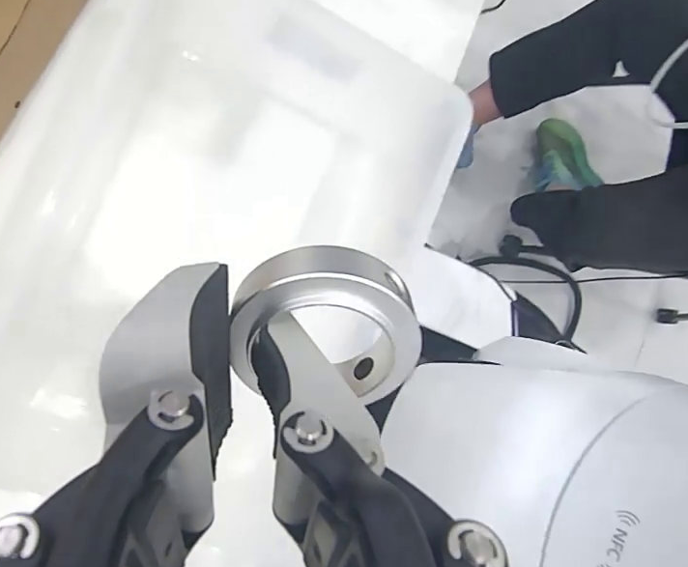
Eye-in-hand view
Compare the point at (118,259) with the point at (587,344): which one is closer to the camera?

The point at (118,259) is closer to the camera.

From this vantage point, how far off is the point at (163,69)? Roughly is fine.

It's about 31 cm away.

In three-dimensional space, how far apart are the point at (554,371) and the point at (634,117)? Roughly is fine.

That's roughly 157 cm.

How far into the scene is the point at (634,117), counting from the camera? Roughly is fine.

I'd estimate 163 cm.

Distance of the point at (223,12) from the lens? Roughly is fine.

I'd estimate 29 cm.

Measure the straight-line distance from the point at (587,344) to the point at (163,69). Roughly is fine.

Around 153 cm, point to point.

